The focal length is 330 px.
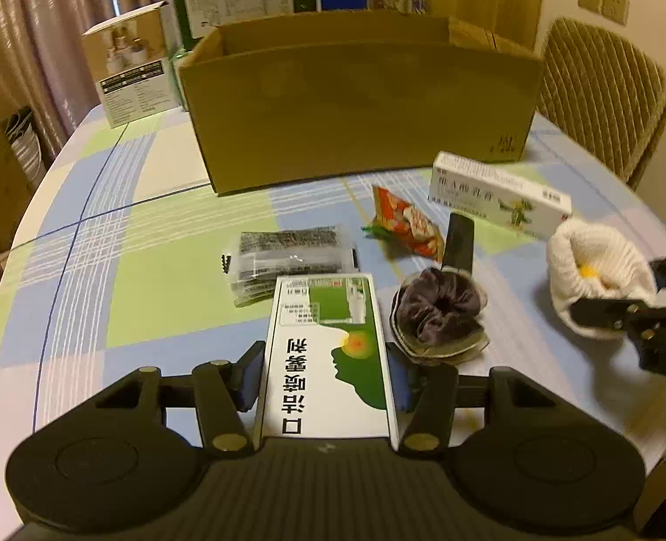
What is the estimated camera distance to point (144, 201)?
29.7cm

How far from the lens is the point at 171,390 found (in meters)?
0.088

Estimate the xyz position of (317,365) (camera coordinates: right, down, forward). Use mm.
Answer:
(-6, 39, 130)

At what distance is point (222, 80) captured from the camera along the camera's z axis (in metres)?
0.208

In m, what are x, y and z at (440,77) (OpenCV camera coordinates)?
(0.092, -0.164, 0.233)

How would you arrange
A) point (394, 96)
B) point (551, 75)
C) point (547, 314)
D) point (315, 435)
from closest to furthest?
point (315, 435) → point (547, 314) → point (394, 96) → point (551, 75)

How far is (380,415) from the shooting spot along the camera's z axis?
116mm

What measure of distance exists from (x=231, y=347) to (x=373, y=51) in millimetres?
236

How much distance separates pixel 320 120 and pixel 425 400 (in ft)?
0.780

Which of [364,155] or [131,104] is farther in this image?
[131,104]

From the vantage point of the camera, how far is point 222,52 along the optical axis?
13.06 inches

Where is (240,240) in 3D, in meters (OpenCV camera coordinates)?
(-0.064, -0.021, 0.220)

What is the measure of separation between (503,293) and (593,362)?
0.295ft

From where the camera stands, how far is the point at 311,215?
273 millimetres

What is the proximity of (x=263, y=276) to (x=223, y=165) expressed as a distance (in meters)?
0.128

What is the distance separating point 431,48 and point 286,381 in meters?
0.258

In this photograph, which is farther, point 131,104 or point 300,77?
point 131,104

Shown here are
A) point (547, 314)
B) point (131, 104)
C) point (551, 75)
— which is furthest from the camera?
point (551, 75)

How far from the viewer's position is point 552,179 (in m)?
0.309

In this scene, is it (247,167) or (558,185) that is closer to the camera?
(247,167)

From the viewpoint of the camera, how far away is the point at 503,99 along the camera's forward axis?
256 mm

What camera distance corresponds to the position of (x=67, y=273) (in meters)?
0.238

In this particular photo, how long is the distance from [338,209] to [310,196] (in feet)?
0.100
